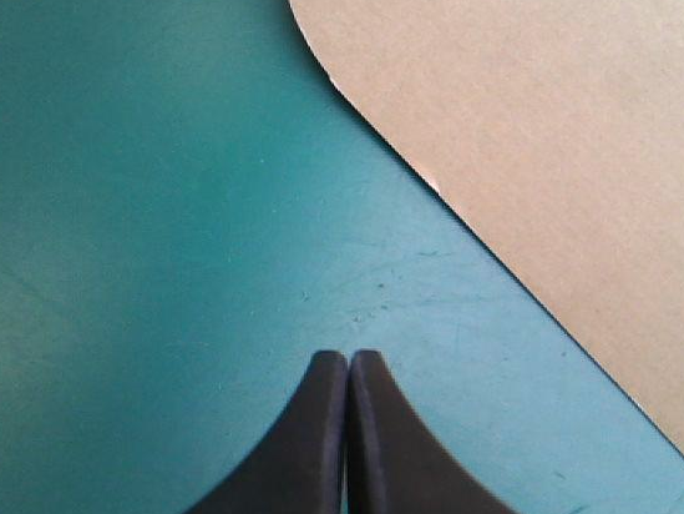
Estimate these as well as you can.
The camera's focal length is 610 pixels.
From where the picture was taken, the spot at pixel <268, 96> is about 9.6 inches away.
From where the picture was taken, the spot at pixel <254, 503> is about 2.8 inches away.
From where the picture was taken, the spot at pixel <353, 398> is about 3.9 inches away.
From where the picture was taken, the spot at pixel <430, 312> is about 8.5 inches away.
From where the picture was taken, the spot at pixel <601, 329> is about 8.3 inches away.
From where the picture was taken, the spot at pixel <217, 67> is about 9.8 inches away.
